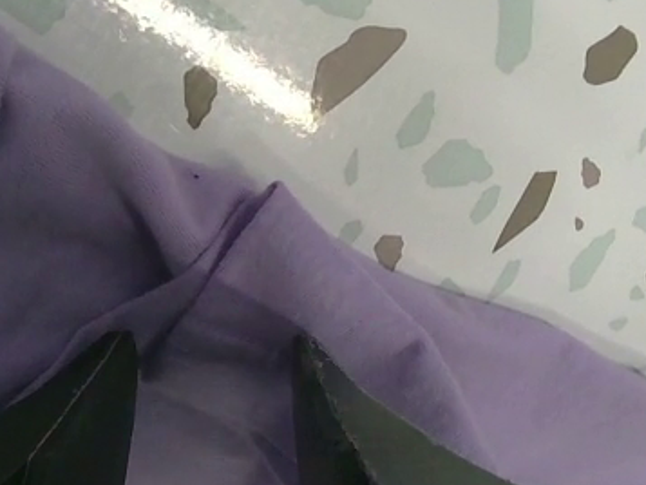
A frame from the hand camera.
pixel (579, 433) or pixel (279, 9) farther away	pixel (579, 433)
pixel (355, 342) depth value	16.8 cm
direct distance pixel (165, 67)–pixel (355, 342)	7.7 cm
depth to pixel (165, 67)	13.4 cm
pixel (237, 350) or pixel (51, 259) in front	pixel (51, 259)
pixel (51, 259) / pixel (279, 9) distance	6.7 cm
sensor-to-pixel (292, 342) distance	16.0 cm
